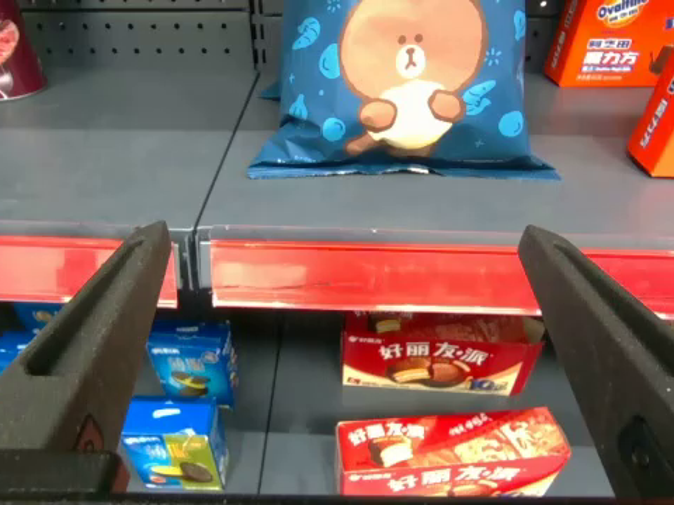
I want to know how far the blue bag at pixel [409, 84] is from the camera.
28.3 cm
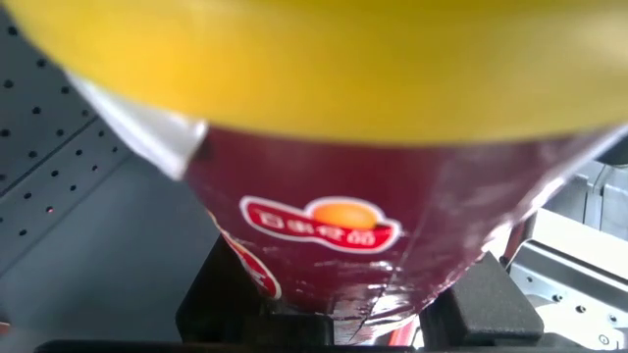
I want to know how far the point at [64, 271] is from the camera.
25.3 cm
